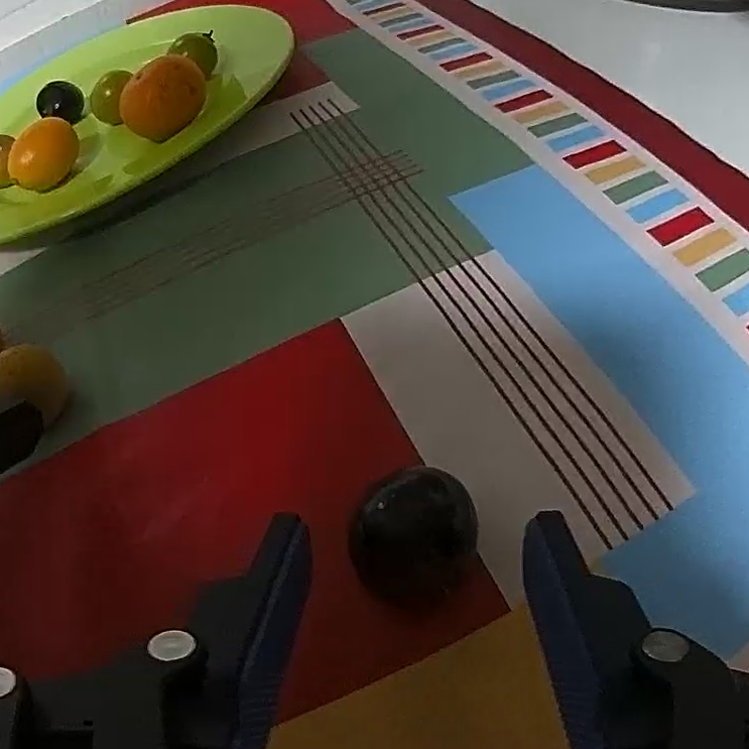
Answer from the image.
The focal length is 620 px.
Exceeds 40 mm in width: the dark plum @ (415, 537)? Answer yes or no.
Answer: no
Determine whether the dark plum @ (415, 537) or the patterned mat @ (610, 314) is closer to the camera.
Answer: the dark plum
